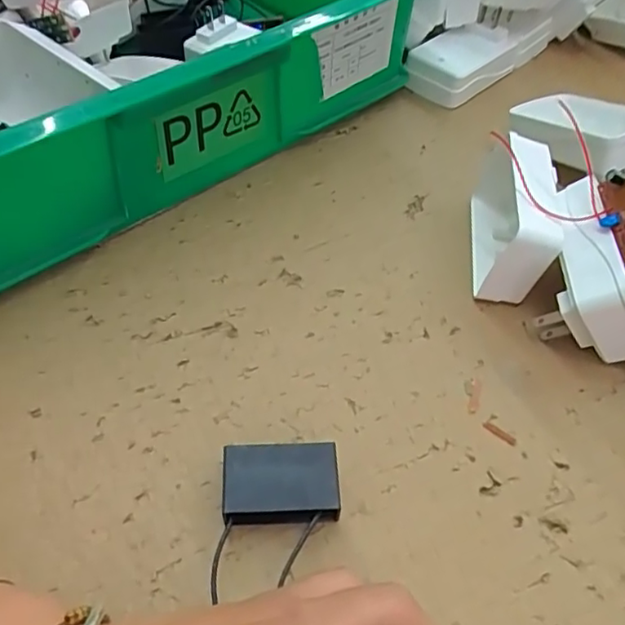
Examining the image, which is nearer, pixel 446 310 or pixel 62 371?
pixel 62 371

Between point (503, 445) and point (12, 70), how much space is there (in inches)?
13.26

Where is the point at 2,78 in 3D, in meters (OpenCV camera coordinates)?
(-0.187, -0.140, 0.336)

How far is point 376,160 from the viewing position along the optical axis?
397 millimetres

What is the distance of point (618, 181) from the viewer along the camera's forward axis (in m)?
0.281

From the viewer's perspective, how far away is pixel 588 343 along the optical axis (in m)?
0.300

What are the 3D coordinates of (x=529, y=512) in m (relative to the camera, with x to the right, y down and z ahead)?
(0.092, 0.085, 0.251)

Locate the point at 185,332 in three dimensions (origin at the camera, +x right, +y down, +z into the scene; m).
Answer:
(-0.067, 0.010, 0.301)

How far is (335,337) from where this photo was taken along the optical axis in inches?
11.97

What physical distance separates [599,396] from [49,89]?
35.2 cm

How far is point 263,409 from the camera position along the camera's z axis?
0.275 metres

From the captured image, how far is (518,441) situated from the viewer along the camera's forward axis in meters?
0.272

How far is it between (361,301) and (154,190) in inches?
5.50

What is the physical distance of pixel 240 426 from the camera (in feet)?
0.884

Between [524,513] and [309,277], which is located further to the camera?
[309,277]

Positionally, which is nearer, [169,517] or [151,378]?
[169,517]

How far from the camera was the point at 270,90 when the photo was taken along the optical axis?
1.184 ft

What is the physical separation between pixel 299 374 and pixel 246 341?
0.113 feet

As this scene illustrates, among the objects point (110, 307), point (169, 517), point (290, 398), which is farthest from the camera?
point (110, 307)

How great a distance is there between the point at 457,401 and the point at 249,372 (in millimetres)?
103

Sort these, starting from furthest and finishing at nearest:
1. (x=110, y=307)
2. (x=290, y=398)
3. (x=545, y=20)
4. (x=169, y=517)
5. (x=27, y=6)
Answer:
(x=545, y=20), (x=27, y=6), (x=110, y=307), (x=290, y=398), (x=169, y=517)

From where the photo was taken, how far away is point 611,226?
28.2 cm

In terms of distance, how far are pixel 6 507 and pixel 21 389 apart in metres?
0.057
